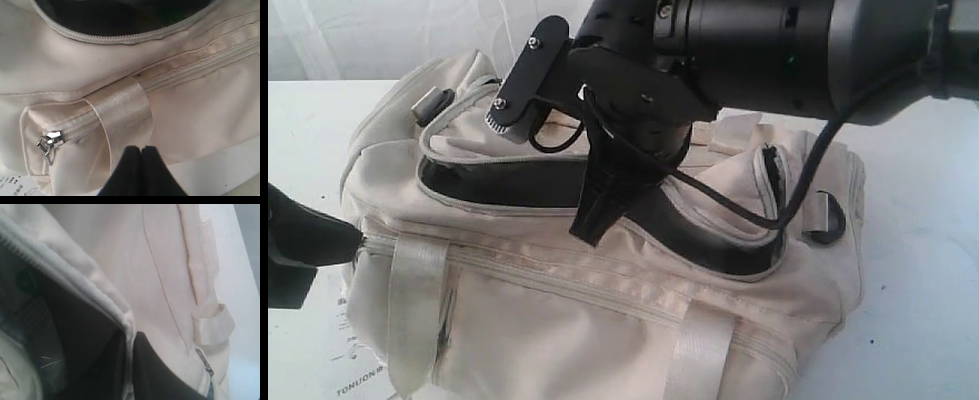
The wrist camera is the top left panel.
Operator: How far away from the viewer does the white paper label near (4,187) sit in cm? Number only.
Robot: 29.8
Operator: Which sits in front relative to the camera, pixel (217,161) or the shiny webbing handle near (123,112)?
Robot: shiny webbing handle near (123,112)
Operator: which of pixel (242,153) and pixel (121,98) does the camera see from farther away
Robot: pixel (242,153)
Operator: Pixel (153,194): less than 5 cm from camera?
Robot: No.
Operator: From the camera's point of view, is pixel (135,111) or pixel (232,155) farther away?
Robot: pixel (232,155)
Operator: So how far away from us is pixel (114,135) in this picture in cm? Number only.
Robot: 13.8
Operator: Could you tell me how far apart the white paper label near (4,187) and pixel (242,153) really are in cm? Number only.
Robot: 25.6
